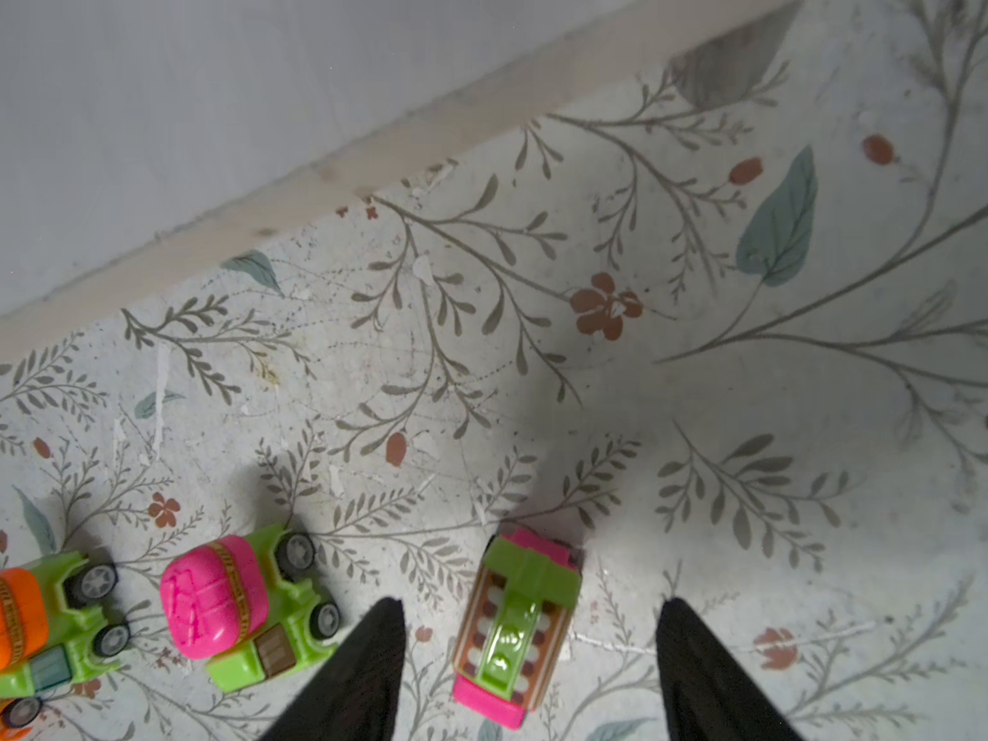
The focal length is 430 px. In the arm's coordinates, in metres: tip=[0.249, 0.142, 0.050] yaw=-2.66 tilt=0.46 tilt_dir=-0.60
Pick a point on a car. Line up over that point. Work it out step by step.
Car: at (516, 626)
Going straight down, the gripper lands at: (536, 596)
Error right in the image ~ -0.005 m
Error up in the image ~ -0.007 m
Image right, in the arm's axes = (cos(yaw), sin(yaw)) = (cos(-2.66), sin(-2.66)) = (-0.886, -0.463)
Image up, in the arm's axes = (-sin(yaw), cos(yaw)) = (0.463, -0.886)
Move = error right * image right + error up * image up = -0.005 * (-0.886, -0.463) + (-0.007) * (0.463, -0.886) = (0.001, 0.009) m
Goal = tip + move = (0.249, 0.142) + (0.001, 0.009) = (0.250, 0.151) m
Length of the move = sqrt(0.001**2 + 0.009**2) = 0.009 m
Lined up to begin with (within 0.02 m)? 0.009 < 0.02, so yes
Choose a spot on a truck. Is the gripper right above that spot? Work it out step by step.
Truck: at (245, 604)
Going straight down, the gripper lands at: (536, 596)
Error right in the image ~ -0.089 m
Error up in the image ~ -0.015 m
Image right, in the arm's axes = (cos(yaw), sin(yaw)) = (cos(-2.66), sin(-2.66)) = (-0.886, -0.463)
Image up, in the arm's axes = (-sin(yaw), cos(yaw)) = (0.463, -0.886)
Move = error right * image right + error up * image up = -0.089 * (-0.886, -0.463) + (-0.015) * (0.463, -0.886) = (0.072, 0.054) m
Goal = tip + move = (0.249, 0.142) + (0.072, 0.054) = (0.321, 0.196) m
Length of the move = sqrt(0.072**2 + 0.054**2) = 0.090 m
Lined up (within 0.02 m)? 0.090 >= 0.02, so no
